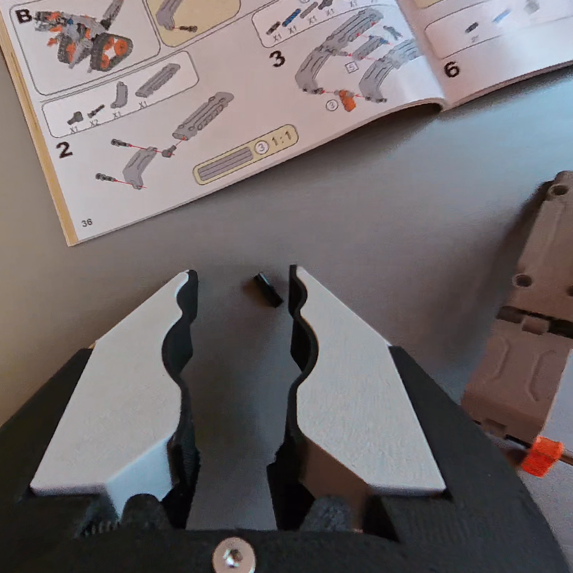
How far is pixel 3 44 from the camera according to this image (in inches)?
6.36

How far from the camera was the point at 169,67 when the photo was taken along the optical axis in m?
0.17

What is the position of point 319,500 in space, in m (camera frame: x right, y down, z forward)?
(0.005, 0.036, 0.060)

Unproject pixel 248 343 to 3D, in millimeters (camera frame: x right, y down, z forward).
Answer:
(-17, 25, 151)

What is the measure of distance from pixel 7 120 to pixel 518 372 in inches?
9.19

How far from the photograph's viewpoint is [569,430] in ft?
0.53

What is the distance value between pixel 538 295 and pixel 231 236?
0.401 ft

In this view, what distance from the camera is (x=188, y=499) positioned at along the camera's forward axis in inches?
5.33

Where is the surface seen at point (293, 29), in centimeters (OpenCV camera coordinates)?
(0.1, -11.0, 16.6)

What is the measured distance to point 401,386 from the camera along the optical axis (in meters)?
0.08

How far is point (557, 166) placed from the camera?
0.608 feet

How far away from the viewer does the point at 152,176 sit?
0.16 metres

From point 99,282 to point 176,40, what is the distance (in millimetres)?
116

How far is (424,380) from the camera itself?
8.7 cm

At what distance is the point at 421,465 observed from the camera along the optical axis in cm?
6.8
